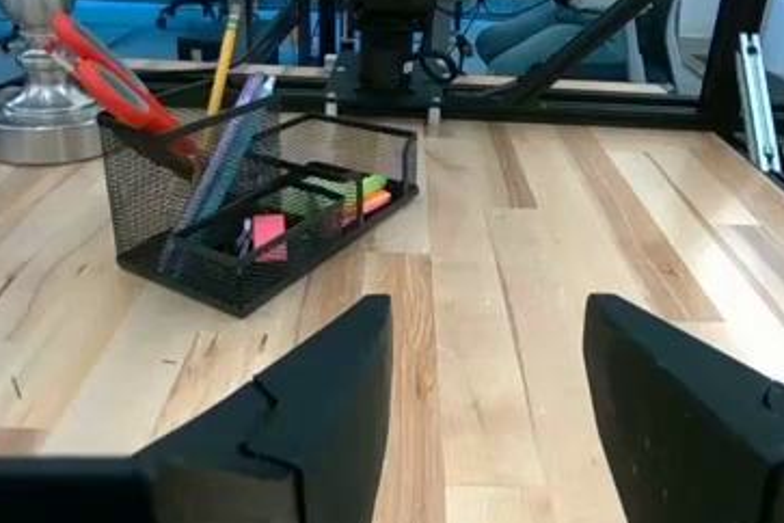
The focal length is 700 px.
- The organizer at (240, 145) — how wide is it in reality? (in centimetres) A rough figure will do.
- roughly 17cm
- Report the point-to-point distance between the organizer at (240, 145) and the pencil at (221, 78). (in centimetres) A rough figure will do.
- roughly 7cm
